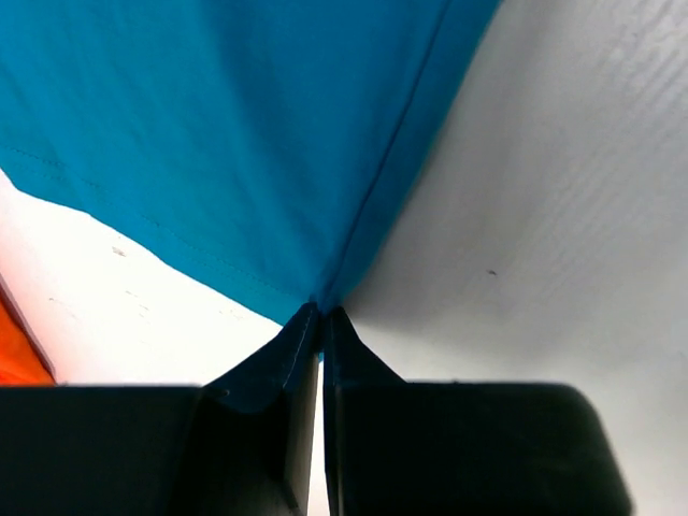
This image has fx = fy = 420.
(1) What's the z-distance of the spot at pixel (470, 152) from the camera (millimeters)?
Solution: About 93 mm
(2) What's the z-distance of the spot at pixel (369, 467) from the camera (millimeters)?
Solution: About 30 mm
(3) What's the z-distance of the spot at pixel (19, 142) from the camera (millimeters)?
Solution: About 149 mm
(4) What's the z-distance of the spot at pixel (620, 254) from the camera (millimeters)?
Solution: About 95 mm
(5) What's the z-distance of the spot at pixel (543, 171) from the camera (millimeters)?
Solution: About 90 mm
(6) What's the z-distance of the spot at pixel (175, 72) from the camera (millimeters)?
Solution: About 109 mm
